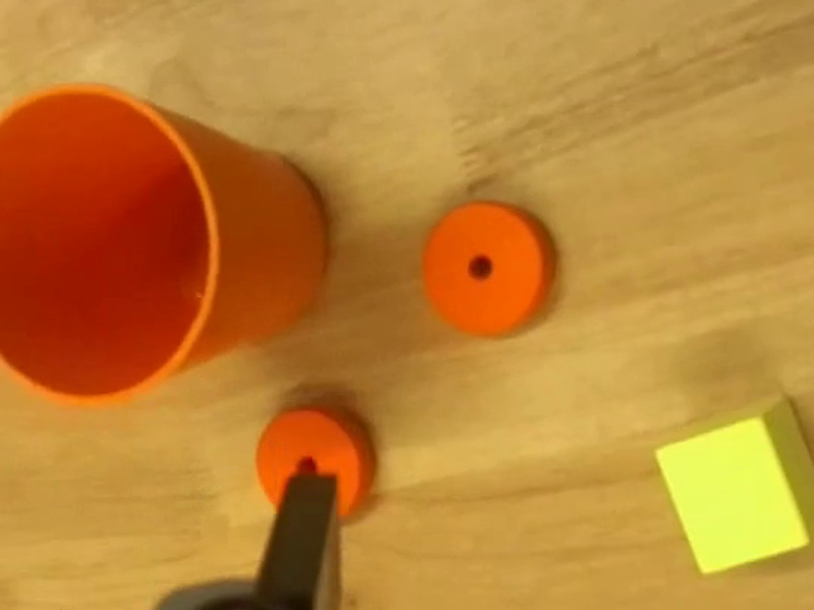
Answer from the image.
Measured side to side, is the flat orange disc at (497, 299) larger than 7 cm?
No.

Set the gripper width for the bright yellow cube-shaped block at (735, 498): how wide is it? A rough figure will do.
Approx. 4 cm.

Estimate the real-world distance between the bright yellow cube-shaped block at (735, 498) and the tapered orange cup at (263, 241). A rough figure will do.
Approx. 13 cm.

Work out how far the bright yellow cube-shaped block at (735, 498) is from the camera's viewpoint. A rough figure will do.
Approx. 27 cm.

